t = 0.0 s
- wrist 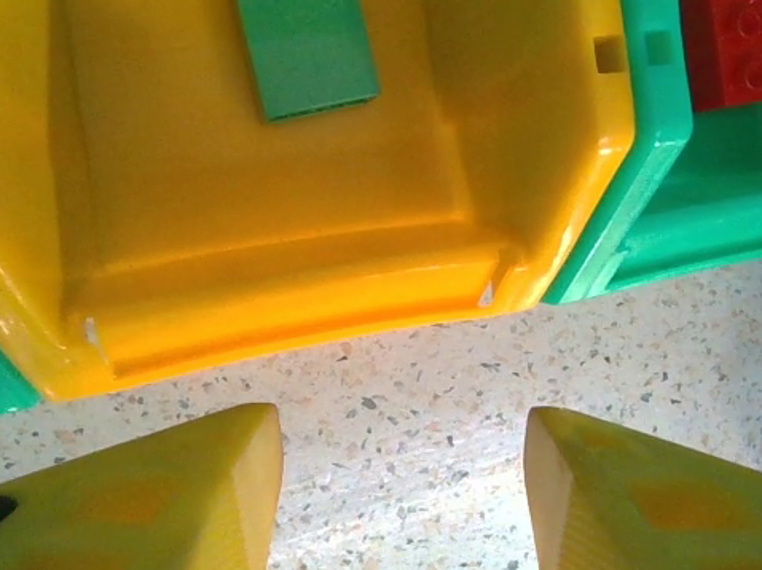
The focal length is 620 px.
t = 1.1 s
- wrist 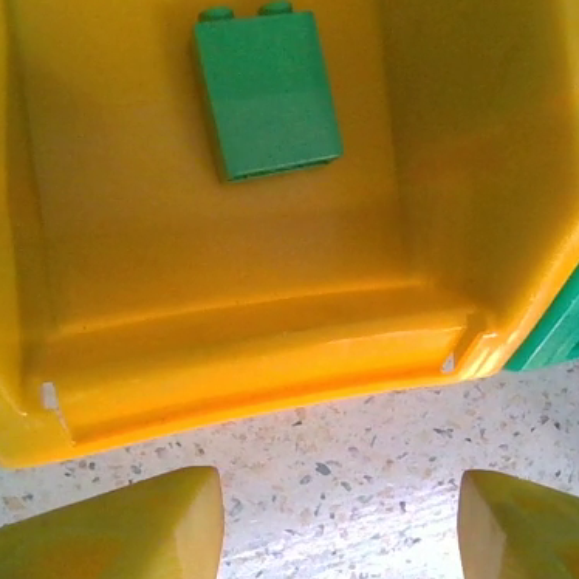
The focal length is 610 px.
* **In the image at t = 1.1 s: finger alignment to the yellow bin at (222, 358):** 2.5 cm left; 0.2 cm up
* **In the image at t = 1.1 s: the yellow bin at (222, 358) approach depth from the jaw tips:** 3.6 cm
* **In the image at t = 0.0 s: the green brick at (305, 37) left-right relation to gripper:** left
